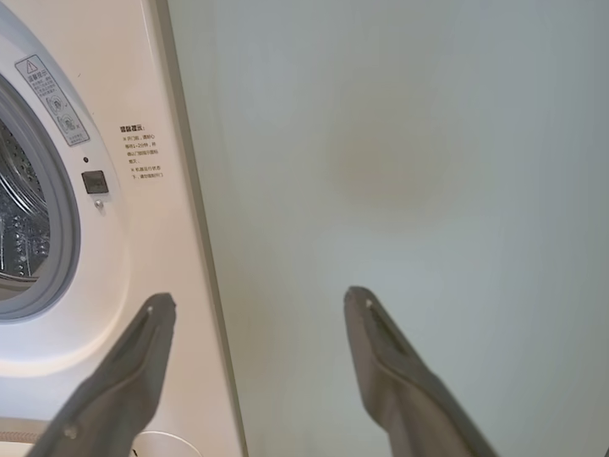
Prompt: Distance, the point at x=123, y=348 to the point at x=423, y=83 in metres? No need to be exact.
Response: 0.29 meters

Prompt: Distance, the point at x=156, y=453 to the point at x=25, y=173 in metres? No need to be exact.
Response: 0.40 meters

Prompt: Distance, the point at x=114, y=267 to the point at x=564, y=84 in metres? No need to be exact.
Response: 0.43 meters

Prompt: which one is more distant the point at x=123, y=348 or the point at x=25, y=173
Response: the point at x=25, y=173

